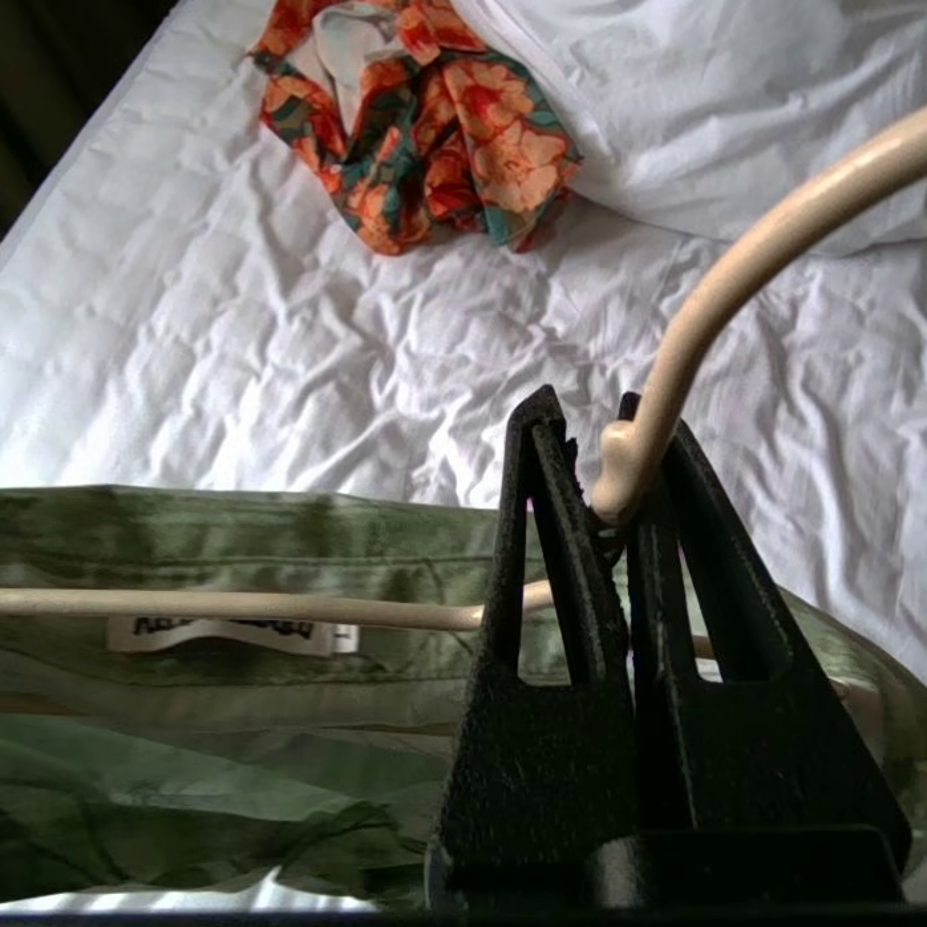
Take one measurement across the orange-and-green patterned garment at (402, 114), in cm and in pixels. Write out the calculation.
Real span ≈ 22.5 cm
Edges: (321, 183), (486, 44)
Apparent span = √((486 − 321)² + (183 − 44)²) = 216 px
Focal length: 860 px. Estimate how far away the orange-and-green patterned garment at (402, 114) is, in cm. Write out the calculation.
Depth = focal length × real span ÷ apparent span = 860 × 22.5 ÷ 216 = 89.6 cm
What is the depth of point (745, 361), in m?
0.829
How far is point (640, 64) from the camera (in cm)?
79.6
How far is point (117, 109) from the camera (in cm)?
98.2
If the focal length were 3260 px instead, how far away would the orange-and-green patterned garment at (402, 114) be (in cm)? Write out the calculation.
Depth = focal length × real span ÷ apparent span = 3260 × 22.5 ÷ 216 = 339.6 cm
